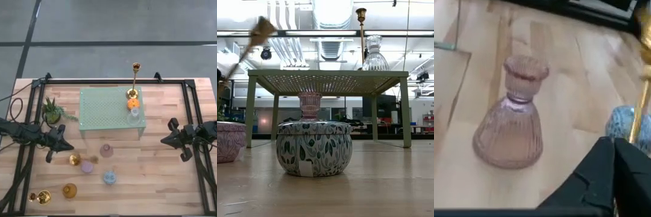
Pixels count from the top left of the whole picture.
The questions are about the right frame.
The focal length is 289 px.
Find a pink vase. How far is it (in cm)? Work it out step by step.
Location: (511, 115)
Edges: (500, 167), (536, 58)
Size in the image = √((536 - 500)² + (167 - 58)²) = 115 px
True size ≈ 10.5 cm
Depth = focal length × true size / size in the image = 289 × 10.5 / 115 = 26.4 cm
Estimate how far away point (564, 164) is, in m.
0.291
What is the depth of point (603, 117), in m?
0.388
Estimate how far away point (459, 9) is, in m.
0.503
